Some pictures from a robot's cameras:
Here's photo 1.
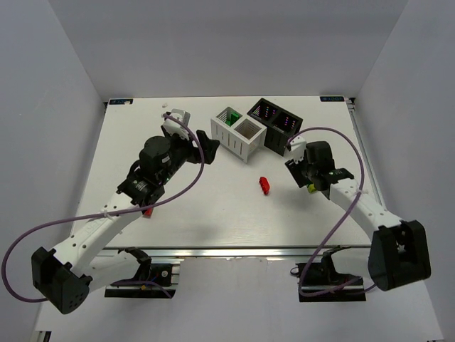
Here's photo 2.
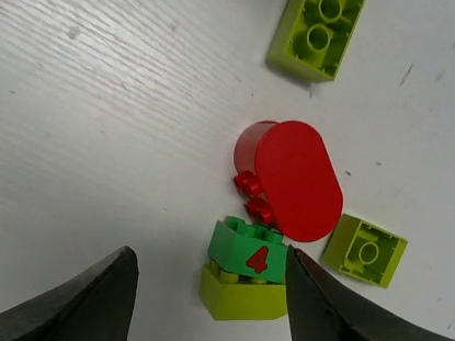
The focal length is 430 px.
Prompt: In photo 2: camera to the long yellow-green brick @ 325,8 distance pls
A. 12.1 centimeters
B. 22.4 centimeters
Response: B

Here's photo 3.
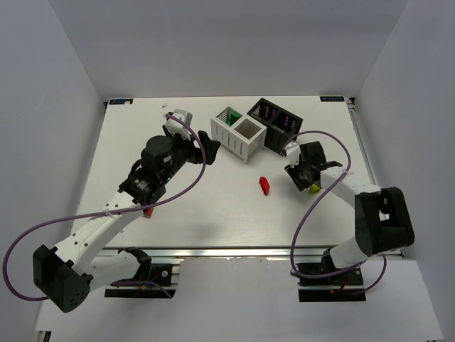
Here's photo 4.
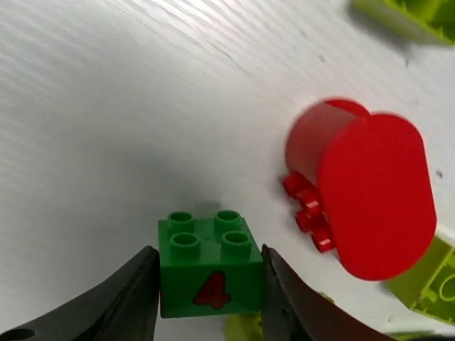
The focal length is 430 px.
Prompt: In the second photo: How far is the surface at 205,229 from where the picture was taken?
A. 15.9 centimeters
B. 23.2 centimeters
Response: B

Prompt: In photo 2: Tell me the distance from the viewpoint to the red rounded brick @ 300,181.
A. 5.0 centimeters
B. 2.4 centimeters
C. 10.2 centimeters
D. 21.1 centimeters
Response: D

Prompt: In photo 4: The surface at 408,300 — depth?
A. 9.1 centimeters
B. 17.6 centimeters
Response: B

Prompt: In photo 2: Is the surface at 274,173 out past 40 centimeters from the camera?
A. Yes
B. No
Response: B

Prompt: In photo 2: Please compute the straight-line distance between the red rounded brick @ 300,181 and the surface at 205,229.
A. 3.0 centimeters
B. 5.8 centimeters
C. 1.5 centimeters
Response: B

